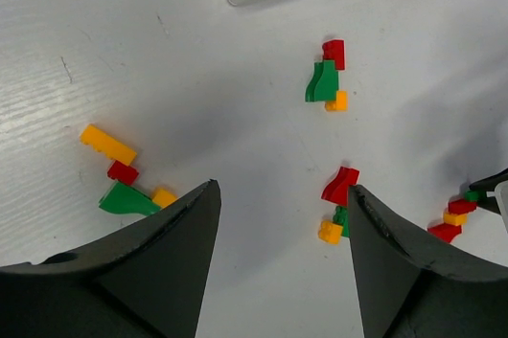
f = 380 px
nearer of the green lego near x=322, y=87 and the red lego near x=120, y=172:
The red lego
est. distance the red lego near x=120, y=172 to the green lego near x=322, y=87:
15.6 cm
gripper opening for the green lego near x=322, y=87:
2.2 cm
